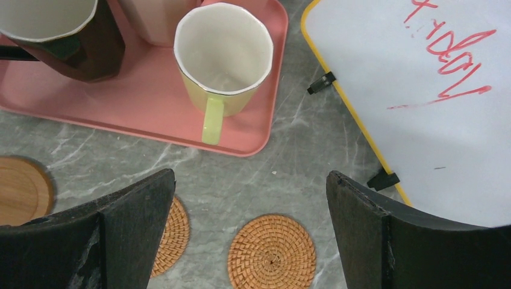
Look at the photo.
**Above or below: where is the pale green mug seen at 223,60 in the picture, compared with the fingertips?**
above

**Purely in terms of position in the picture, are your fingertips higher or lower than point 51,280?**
higher

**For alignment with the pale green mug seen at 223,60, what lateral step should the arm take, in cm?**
3.7cm left

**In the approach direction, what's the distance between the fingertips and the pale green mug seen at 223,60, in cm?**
17.9cm

